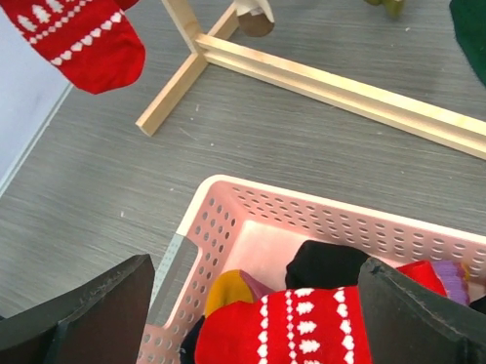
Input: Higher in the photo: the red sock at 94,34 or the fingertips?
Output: the red sock at 94,34
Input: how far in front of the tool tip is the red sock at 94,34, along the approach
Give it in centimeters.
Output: roughly 26.5 centimetres
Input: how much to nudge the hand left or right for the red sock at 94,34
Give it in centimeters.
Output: left by 13.7 centimetres
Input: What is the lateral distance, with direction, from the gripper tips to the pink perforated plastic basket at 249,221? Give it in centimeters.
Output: left by 0.8 centimetres
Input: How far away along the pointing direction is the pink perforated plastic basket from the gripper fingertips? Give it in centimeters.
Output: roughly 20.0 centimetres
